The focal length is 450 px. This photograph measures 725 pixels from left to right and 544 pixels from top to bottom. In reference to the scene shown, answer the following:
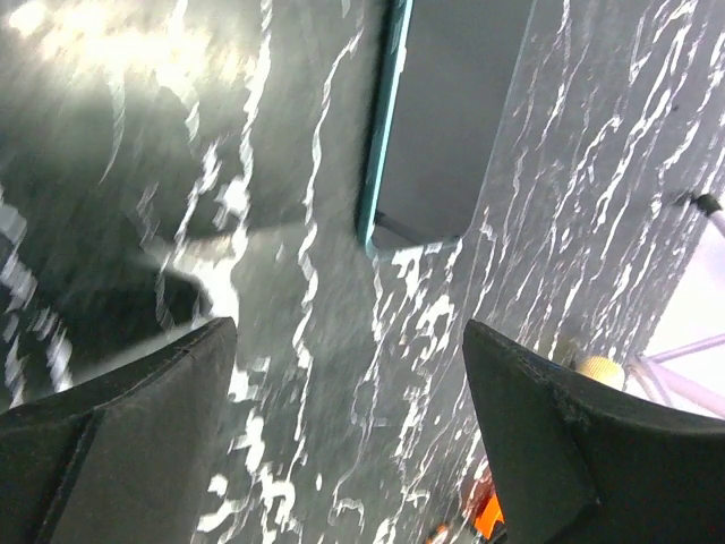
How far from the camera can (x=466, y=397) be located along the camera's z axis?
1.067 ft

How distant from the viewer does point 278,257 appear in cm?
16.4

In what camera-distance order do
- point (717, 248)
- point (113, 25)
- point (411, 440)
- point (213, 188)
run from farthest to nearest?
point (717, 248)
point (411, 440)
point (213, 188)
point (113, 25)

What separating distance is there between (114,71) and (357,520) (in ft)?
0.968

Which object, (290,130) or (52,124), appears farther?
(290,130)

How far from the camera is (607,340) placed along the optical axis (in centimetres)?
51.8

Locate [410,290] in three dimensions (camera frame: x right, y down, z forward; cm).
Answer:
(2.9, 0.8, 22.6)

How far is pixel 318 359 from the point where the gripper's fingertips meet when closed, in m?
0.059

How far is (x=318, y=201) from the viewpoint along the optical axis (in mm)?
165

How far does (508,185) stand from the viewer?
9.59 inches

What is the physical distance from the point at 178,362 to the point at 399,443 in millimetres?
218

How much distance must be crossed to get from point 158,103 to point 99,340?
7.2cm

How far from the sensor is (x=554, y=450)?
3.29 inches

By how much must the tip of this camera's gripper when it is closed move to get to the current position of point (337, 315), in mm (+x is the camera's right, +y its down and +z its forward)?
(-6, 0, 49)

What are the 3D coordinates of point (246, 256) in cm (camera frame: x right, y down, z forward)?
(-3.8, -0.7, 15.5)

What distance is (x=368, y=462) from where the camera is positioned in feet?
0.899

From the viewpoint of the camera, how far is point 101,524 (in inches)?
2.91

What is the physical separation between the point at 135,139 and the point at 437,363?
214mm

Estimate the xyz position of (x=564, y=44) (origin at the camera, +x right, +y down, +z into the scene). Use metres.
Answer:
(0.107, -0.117, 0.222)

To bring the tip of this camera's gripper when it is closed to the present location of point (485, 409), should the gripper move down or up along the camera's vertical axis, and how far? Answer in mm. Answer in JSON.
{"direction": "down", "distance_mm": 20}

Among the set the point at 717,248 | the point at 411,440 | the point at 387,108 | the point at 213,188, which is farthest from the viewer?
the point at 717,248

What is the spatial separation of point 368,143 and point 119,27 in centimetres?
8.9

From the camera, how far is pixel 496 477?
4.59 inches

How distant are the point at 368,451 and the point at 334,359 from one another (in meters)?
0.090

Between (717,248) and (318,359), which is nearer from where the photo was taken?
(318,359)

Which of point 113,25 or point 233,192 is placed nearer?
point 113,25

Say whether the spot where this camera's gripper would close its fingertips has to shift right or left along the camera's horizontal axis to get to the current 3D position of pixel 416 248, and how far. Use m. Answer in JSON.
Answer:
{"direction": "right", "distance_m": 0.031}
